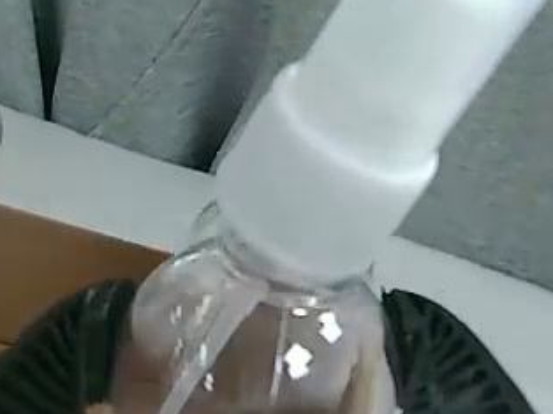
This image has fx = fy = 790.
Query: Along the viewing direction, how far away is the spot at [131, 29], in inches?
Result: 15.5
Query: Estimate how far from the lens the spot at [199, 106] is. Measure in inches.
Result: 15.9
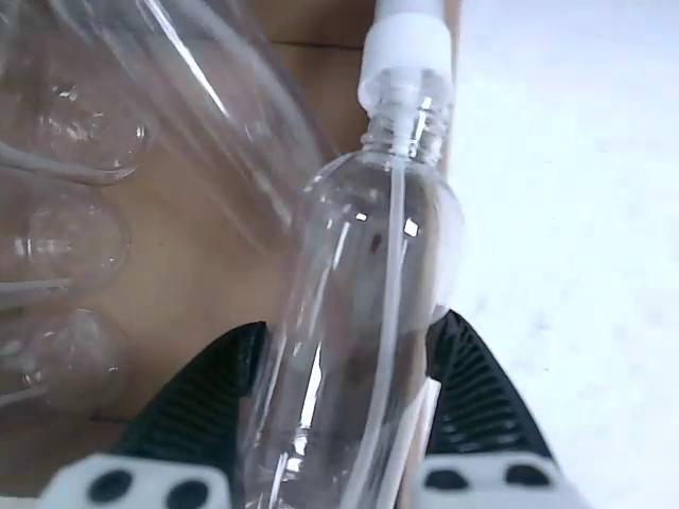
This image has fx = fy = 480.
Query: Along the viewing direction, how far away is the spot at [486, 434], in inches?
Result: 3.4
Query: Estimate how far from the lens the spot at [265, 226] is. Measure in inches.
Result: 7.1
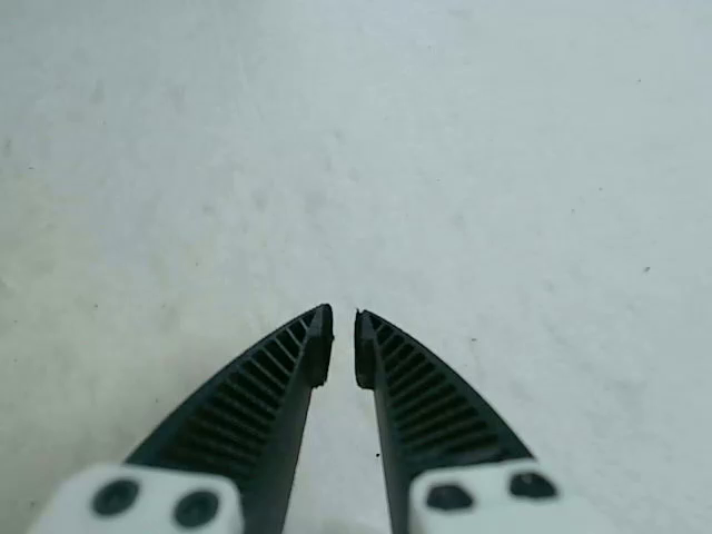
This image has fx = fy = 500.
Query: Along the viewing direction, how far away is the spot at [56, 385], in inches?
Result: 6.5
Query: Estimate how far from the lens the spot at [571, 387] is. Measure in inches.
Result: 6.8
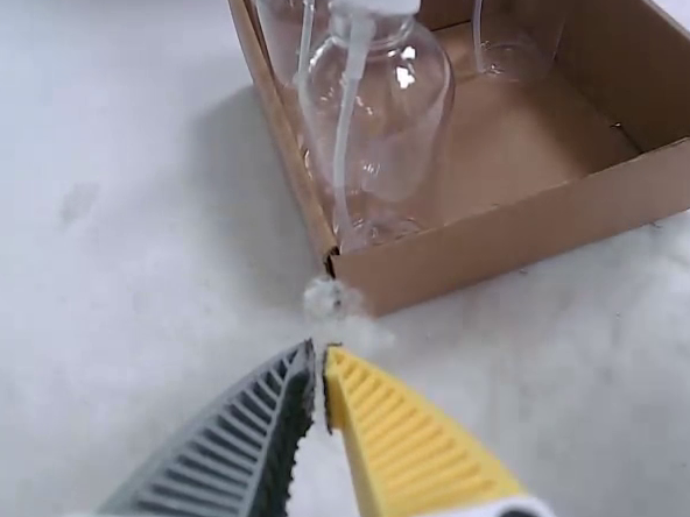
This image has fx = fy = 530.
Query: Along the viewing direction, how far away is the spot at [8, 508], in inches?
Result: 6.7
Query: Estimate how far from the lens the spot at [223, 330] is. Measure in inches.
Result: 7.9
